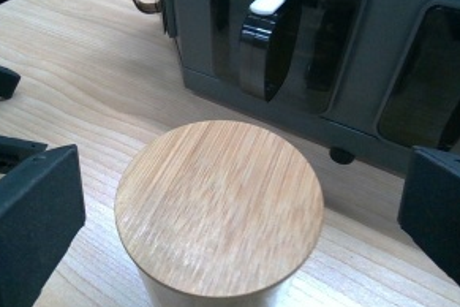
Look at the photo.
[request] Before I pick it up, is the bamboo lid wider than 0.036 metres?
[reply] Yes
